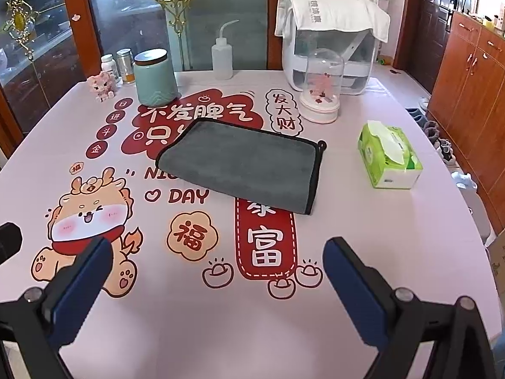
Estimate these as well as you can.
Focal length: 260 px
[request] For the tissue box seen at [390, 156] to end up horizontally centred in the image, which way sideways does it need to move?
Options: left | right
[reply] left
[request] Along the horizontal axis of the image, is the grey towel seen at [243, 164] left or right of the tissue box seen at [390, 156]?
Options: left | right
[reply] left
